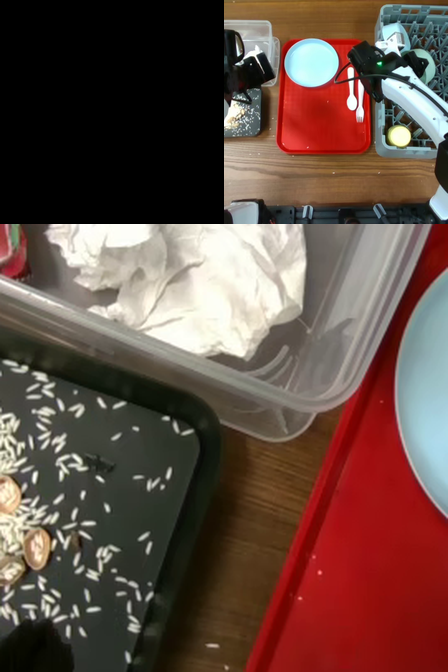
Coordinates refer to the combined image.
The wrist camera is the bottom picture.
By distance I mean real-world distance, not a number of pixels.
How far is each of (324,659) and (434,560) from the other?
0.083m

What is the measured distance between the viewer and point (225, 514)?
289 mm

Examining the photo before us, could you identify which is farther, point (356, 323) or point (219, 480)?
point (219, 480)

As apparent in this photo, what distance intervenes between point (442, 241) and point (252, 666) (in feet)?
0.858

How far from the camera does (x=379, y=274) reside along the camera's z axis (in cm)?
20.0

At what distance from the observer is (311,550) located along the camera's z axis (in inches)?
11.37

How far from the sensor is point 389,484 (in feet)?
0.960

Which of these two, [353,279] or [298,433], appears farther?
[298,433]

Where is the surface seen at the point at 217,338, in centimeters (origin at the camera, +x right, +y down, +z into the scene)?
(-0.2, -5.1, 25.9)

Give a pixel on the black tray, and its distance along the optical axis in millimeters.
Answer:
[152,492], 286 millimeters

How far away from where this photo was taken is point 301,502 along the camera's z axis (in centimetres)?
29.3

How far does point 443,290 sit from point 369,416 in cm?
8.4

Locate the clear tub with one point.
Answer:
(342,317)

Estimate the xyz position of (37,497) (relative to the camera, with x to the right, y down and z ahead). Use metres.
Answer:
(-0.089, 0.024, 0.283)

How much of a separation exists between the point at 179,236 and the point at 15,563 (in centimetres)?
17.7

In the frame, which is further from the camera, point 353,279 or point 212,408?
point 212,408

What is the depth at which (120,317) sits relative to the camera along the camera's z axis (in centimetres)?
27.4

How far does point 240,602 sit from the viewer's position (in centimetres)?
28.8

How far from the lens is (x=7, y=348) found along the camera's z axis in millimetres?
279
